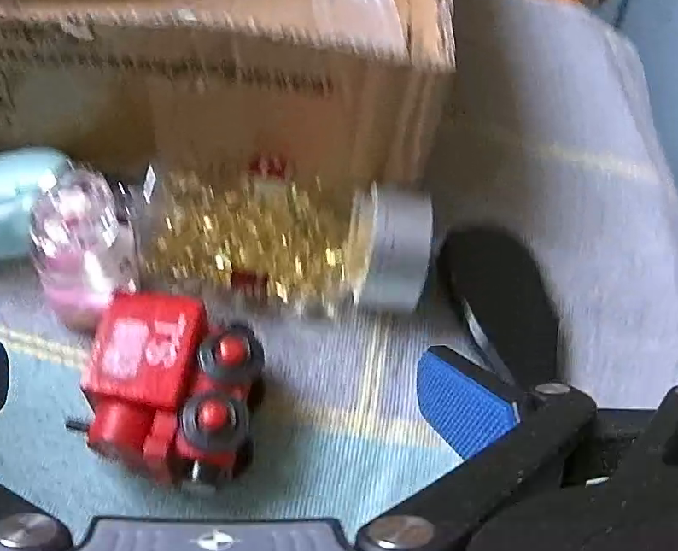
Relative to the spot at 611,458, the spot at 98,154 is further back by 13.4 centimeters.
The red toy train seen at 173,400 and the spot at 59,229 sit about 6.2 centimeters from each other.
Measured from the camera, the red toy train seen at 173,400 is 16.6 centimeters away.
